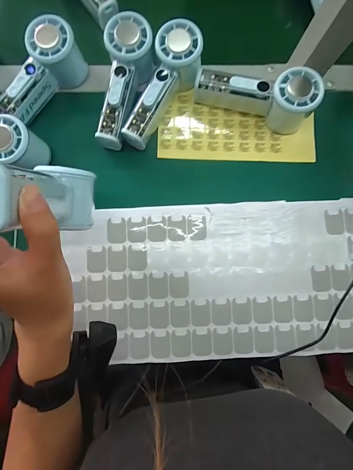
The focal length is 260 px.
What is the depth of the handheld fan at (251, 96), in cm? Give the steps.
Edges: (194, 99), (323, 96)
Real size: about 16.9 cm
Size in the image = sqrt((323 - 194)^2 + (99 - 96)^2) = 129 px
Distance from the camera = focal length * real size / size in the image = 260 * 16.9 / 129 = 34.1 cm
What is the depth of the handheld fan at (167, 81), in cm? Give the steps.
Edges: (189, 20), (142, 150)
Real size: about 18.0 cm
Size in the image = sqrt((189 - 142)^2 + (150 - 20)^2) = 138 px
Distance from the camera = focal length * real size / size in the image = 260 * 18.0 / 138 = 33.9 cm
